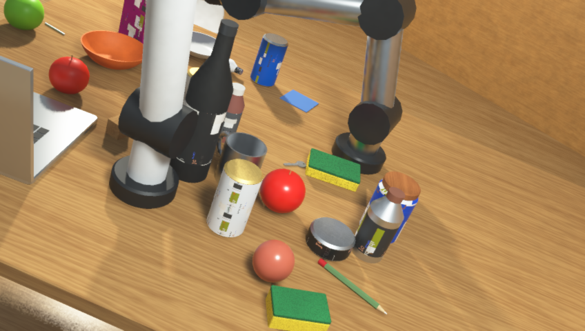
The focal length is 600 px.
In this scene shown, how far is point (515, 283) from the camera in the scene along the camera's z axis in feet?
3.848

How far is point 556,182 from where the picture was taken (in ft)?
5.377

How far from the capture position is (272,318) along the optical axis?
860mm

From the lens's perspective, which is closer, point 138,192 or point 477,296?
point 138,192

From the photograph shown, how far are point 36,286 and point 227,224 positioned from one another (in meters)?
0.301

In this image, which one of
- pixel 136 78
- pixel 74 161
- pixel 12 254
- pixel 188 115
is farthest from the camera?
pixel 136 78

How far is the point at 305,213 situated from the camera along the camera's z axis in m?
1.135

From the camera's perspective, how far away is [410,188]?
1091mm

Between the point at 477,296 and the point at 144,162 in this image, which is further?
the point at 477,296

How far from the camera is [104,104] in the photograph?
1216mm

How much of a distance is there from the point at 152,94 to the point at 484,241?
0.769 m

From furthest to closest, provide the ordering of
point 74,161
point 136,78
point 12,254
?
point 136,78
point 74,161
point 12,254

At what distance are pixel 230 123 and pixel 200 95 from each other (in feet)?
0.734

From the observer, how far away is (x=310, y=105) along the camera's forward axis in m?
1.520

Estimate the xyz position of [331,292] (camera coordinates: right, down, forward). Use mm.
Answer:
(64, 207, 979)

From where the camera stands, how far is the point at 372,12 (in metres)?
1.178

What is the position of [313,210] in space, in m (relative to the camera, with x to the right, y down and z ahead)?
(0.040, 0.087, 1.151)

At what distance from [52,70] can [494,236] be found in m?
0.973

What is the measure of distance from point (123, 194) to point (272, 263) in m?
0.277

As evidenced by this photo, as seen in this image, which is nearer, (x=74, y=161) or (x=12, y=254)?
(x=12, y=254)

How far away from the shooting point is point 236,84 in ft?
3.961

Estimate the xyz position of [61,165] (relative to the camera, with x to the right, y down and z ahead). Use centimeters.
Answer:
(-39.3, -0.1, 101.7)

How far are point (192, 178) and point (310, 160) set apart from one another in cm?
27.4
